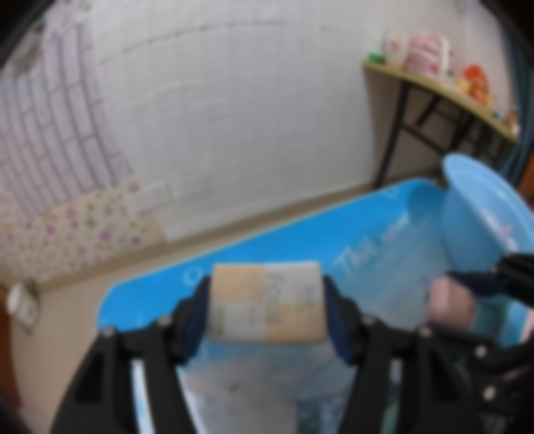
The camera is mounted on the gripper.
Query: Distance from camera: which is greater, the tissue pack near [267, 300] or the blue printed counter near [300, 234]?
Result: blue printed counter
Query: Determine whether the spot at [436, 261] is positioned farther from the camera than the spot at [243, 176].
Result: nope
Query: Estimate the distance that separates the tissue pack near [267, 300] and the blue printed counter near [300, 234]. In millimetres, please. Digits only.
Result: 141
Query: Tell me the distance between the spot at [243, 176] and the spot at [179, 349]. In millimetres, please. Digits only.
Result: 738
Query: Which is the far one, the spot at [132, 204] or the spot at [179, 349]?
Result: spot at [132, 204]
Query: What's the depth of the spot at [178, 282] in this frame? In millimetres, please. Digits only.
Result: 195
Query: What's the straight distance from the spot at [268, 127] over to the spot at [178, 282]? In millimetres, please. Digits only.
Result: 614
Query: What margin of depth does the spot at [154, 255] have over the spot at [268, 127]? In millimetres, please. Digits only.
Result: 210
